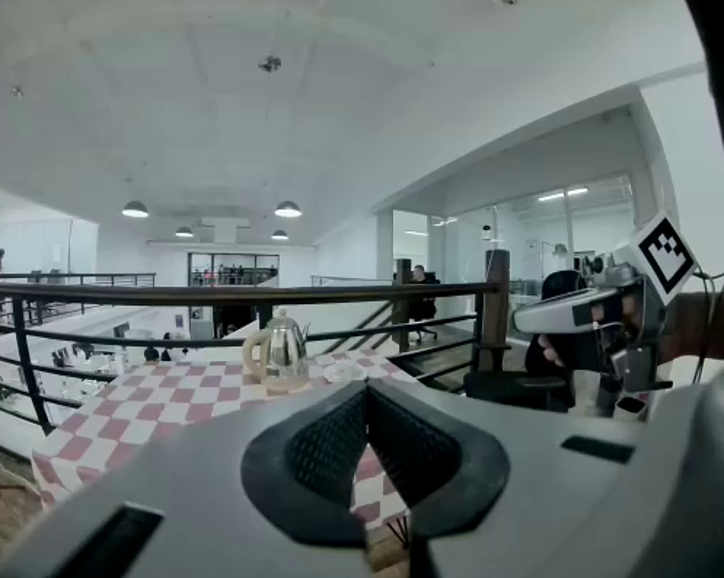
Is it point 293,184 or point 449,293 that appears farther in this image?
point 293,184

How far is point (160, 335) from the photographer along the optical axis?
526.1 centimetres

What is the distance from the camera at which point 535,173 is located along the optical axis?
231.1 centimetres

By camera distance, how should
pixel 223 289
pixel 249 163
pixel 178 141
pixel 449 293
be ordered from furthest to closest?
pixel 249 163 > pixel 178 141 > pixel 449 293 > pixel 223 289

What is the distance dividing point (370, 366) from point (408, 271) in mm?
2144

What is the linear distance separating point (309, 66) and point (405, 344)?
383.3cm

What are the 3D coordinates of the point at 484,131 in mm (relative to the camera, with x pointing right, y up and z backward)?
(1009, 1265, -1395)

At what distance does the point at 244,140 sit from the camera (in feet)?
10.31

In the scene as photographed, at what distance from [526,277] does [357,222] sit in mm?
3249

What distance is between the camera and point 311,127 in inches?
119.60

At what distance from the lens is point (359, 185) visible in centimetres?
350.6

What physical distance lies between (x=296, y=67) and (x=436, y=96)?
1764 millimetres

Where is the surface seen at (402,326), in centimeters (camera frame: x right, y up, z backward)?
(22.7, -21.3, -121.6)

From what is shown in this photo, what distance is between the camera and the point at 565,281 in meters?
0.99

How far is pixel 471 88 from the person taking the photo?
139.7 centimetres

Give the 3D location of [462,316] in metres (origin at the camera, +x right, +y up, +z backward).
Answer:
(0.678, -0.195, -1.420)

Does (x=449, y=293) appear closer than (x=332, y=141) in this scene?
Yes

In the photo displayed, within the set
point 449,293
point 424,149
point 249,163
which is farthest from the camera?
point 249,163

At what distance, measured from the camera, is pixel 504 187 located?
9.324 ft

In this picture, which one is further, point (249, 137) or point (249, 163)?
point (249, 163)

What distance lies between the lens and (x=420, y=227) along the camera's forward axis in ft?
15.49

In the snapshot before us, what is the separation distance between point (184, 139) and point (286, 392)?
4.70 metres

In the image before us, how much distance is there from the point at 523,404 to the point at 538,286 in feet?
9.55
